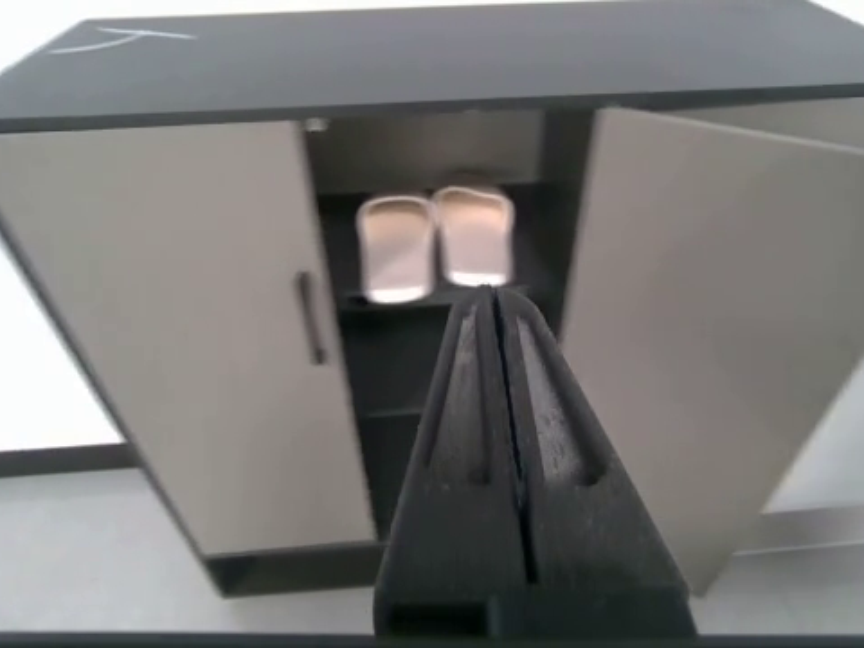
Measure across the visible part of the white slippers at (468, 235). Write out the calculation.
Real size ≈ 5.7 cm
Endpoints: (441, 235), (510, 235)
Size in pixels = 510 − 441 = 69 px
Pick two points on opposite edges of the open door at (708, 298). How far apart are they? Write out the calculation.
Real size ≈ 20.7 cm
Endpoints: (580, 214), (841, 387)
Size in pixels = √((841 − 580)² + (387 − 214)²) = 313 px
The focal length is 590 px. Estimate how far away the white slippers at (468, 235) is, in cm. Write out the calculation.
Distance = focal length × real size ÷ size in pixels = 590 × 5.7 ÷ 69 = 48.7 cm
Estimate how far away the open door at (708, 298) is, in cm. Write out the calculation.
Distance = focal length × real size ÷ size in pixels = 590 × 20.7 ÷ 313 = 39.0 cm
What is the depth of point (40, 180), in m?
0.340
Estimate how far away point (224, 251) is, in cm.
38.5
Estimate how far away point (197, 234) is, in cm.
37.5
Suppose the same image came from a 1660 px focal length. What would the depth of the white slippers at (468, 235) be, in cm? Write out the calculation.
Distance = focal length × real size ÷ size in pixels = 1660 × 5.7 ÷ 69 = 137.1 cm
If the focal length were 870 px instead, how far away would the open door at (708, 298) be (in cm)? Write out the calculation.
Distance = focal length × real size ÷ size in pixels = 870 × 20.7 ÷ 313 = 57.5 cm
